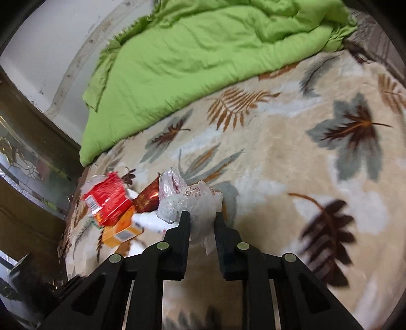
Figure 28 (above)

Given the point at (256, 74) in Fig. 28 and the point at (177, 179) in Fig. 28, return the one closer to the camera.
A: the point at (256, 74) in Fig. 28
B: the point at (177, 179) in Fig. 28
B: the point at (177, 179) in Fig. 28
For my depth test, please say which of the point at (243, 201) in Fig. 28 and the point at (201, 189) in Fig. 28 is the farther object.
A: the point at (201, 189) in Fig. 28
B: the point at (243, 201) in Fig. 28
B: the point at (243, 201) in Fig. 28
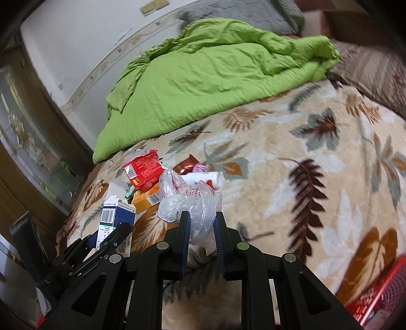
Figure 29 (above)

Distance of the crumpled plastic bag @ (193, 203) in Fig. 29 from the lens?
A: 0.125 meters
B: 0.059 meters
A: 0.125 meters
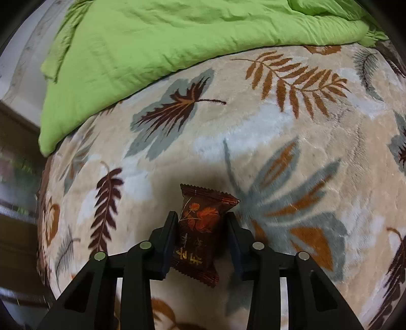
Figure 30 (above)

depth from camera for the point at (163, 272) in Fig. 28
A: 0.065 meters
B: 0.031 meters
A: 0.065 meters
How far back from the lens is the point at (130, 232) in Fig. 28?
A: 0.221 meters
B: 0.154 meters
A: 0.221 meters
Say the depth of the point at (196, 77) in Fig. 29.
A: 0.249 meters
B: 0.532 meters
B: 0.532 meters
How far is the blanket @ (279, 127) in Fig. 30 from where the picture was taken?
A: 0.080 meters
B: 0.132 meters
B: 0.132 meters
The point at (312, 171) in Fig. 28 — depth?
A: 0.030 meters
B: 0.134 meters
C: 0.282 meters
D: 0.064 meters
B: 0.134 meters
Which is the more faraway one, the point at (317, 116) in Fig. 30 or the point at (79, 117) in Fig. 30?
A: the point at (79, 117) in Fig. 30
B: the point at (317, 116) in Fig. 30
A: the point at (79, 117) in Fig. 30
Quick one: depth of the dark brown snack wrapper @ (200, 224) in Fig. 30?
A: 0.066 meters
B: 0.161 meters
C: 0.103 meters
C: 0.103 meters
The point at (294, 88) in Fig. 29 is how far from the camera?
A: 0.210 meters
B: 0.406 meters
B: 0.406 meters
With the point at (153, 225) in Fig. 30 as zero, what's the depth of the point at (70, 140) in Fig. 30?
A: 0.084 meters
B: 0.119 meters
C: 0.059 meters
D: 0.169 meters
D: 0.169 meters
